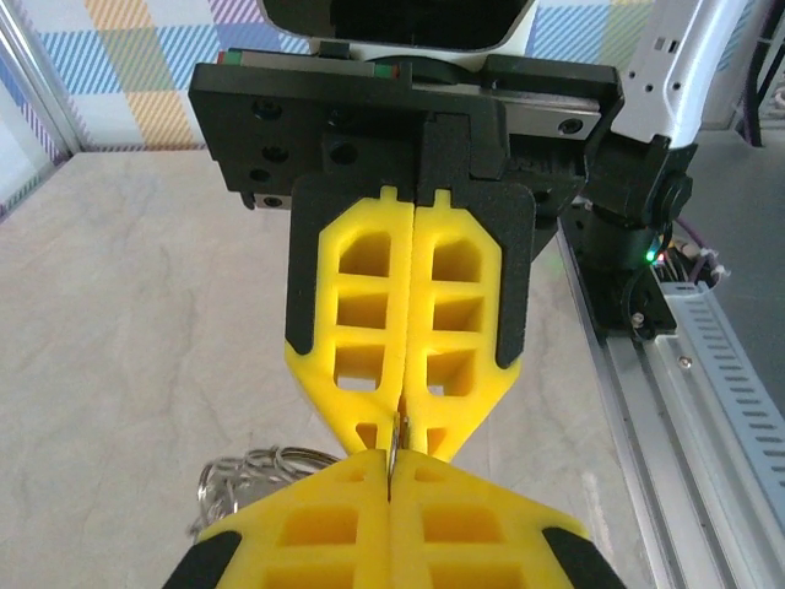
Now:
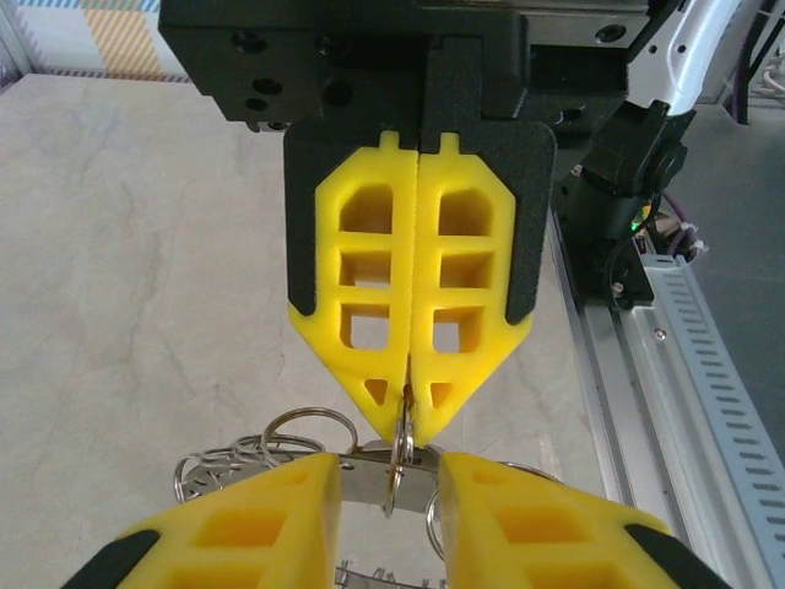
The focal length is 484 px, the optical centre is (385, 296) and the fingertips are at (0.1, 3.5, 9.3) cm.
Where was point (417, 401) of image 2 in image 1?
[411, 446]
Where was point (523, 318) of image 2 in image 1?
[512, 361]
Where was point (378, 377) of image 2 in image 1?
[370, 420]
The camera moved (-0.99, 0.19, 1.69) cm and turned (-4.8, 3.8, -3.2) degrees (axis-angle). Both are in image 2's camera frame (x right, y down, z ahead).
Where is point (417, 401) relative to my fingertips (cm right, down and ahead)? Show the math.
Same point in image 1: (411, 446)
Lens distortion: small
Corrected for the turn = (411, 446) rotated by (4.8, -3.8, 3.2) degrees = (372, 403)
Parallax in x = 372 - 417 = -45 px
Pixels from centre = 372 - 385 = -13 px
Depth = (focal length · move right - pixels from centre · move ahead) / parallax = (484 · (-0.99) - (-13) · 1.69) / (-45) = (-479.16 - (-21.97)) / (-45) = -457.19 / (-45) = 10.2 cm
Right of the camera = (x - centre x) · depth / focal length = (417 - 385) · 10.2 / 484 = 0.7 cm
Down from the camera = (y - centre y) · depth / focal length = (401 - 296) · 10.2 / 484 = 2.2 cm
From the fingertips = (right, down, depth) - fingertips = (0.7, 2.2, 10.2) - (0.1, 3.5, 9.3) = (0.6, -1.3, 0.9) cm
Would closing now pinch that exact spot? maybe
